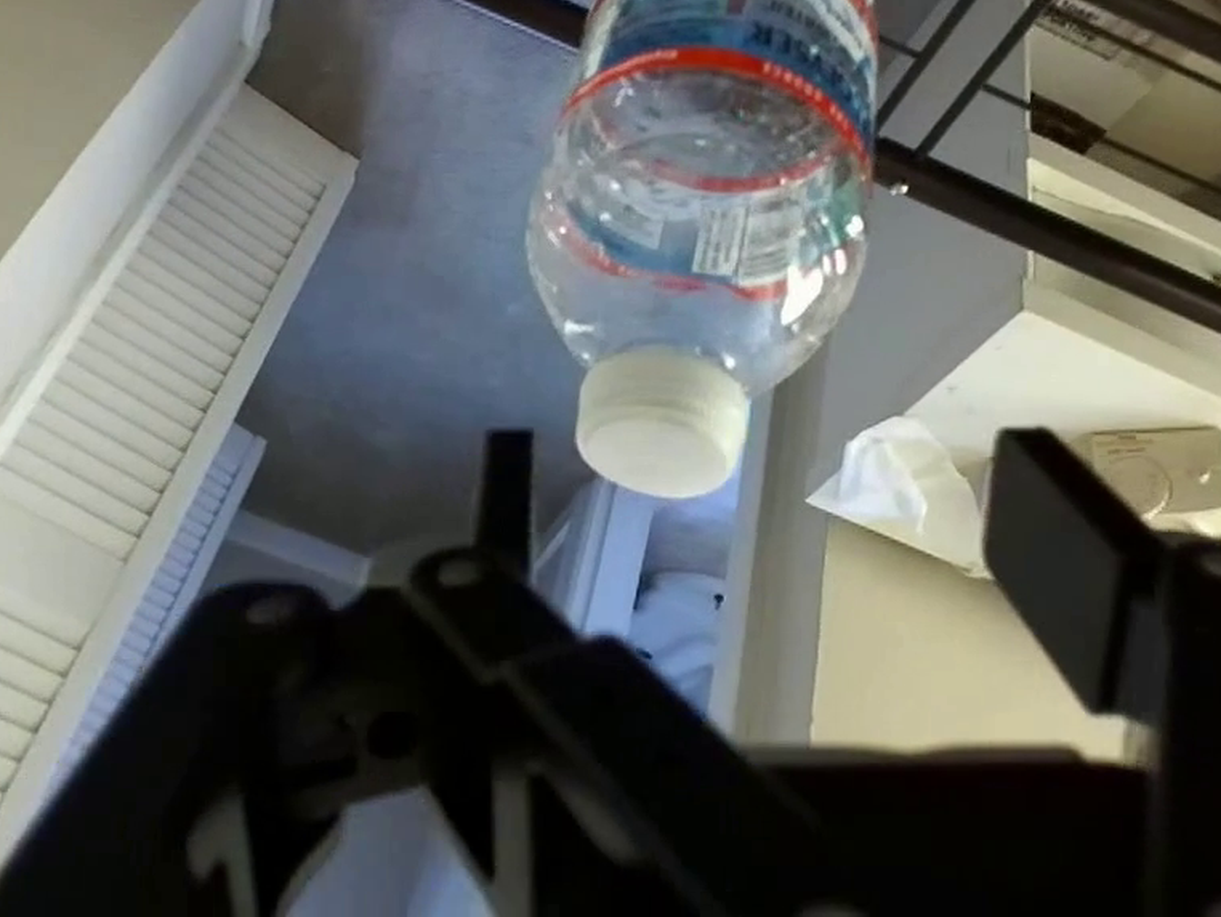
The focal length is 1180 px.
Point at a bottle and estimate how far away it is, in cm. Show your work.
Location: (731, 116)
Edges: (560, 114), (874, 140)
Size in pixels = √((874 − 560)² + (140 − 114)²) = 315 px
Actual size ≈ 5.8 cm
Distance from the camera = focal length × actual size / size in pixels = 1180 × 5.8 / 315 = 21.7 cm
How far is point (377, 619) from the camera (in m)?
0.121
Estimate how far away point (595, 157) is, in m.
0.210
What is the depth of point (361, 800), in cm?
11.8
